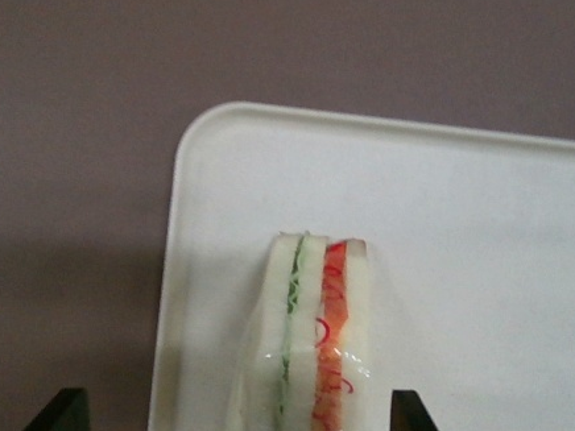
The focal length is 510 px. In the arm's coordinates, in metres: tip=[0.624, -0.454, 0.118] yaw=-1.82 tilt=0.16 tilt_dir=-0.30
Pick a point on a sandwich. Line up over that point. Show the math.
Sandwich: pixel (305, 385)
Where the gripper would land: (249, 366)
Offset right in the image ≈ 0.021 m
Offset up in the image ≈ -0.006 m
Image right, in the arm's axes = (cos(yaw), sin(yaw)) = (cos(-1.82), sin(-1.82)) = (-0.247, -0.969)
Image up, in the arm's axes = (-sin(yaw), cos(yaw)) = (0.969, -0.247)
Move = offset right × image right + offset up × image up = 0.021 × (-0.247, -0.969) + (-0.006) × (0.969, -0.247) = (-0.011, -0.019) m
Goal = tip + move = (0.624, -0.454) + (-0.011, -0.019) = (0.613, -0.473) m
Length of the move = √((-0.011)² + (-0.019)²) = 0.022 m
Lined up before the move (within 0.02 m)? 0.022 ≥ 0.02, so no
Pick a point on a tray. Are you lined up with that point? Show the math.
Tray: pixel (544, 265)
Where the gripper would land: (249, 366)
Offset right in the image ≈ 0.158 m
Offset up in the image ≈ 0.032 m
Image right, in the arm's axes = (cos(yaw), sin(yaw)) = (cos(-1.82), sin(-1.82)) = (-0.247, -0.969)
Image up, in the arm's axes = (-sin(yaw), cos(yaw)) = (0.969, -0.247)
Move = offset right × image right + offset up × image up = 0.158 × (-0.247, -0.969) + 0.032 × (0.969, -0.247) = (-0.008, -0.161) m
Goal = tip + move = (0.624, -0.454) + (-0.008, -0.161) = (0.616, -0.615) m
Length of the move = √((-0.008)² + (-0.161)²) = 0.161 m
Lined up (within 0.02 m)? 0.161 ≥ 0.02, so no
